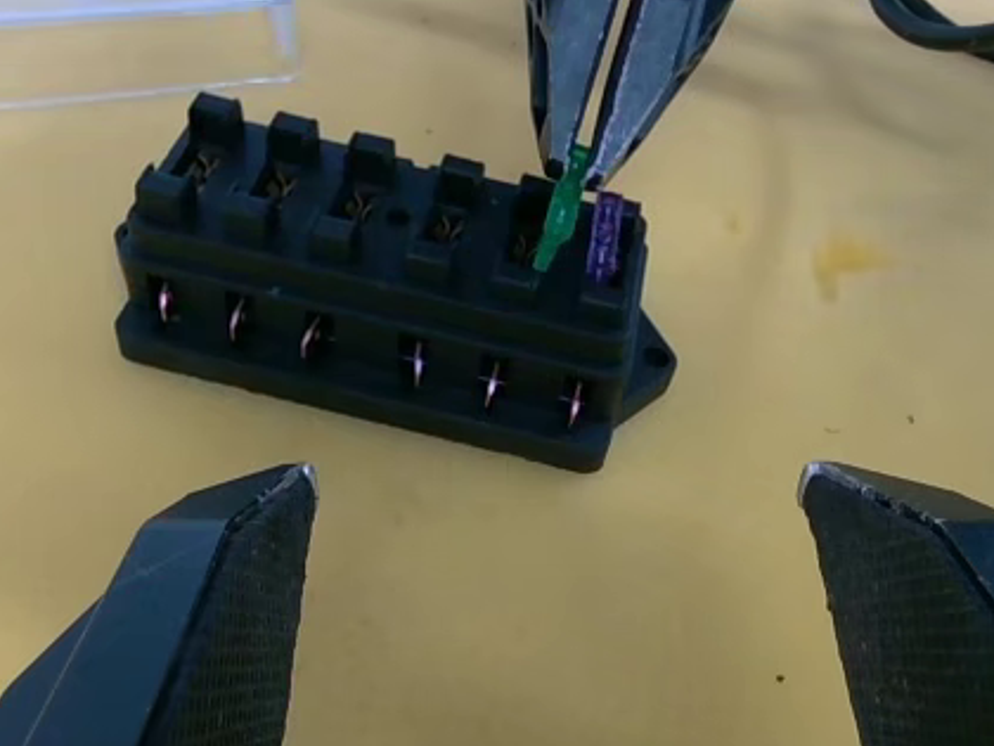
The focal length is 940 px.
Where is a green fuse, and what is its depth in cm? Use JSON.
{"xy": [552, 235], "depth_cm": 16.0}
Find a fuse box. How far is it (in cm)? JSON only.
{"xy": [389, 290], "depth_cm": 16.1}
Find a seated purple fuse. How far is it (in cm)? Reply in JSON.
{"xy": [607, 235], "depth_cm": 16.0}
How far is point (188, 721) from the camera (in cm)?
6.2
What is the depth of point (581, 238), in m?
0.166
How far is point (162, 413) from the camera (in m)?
0.180
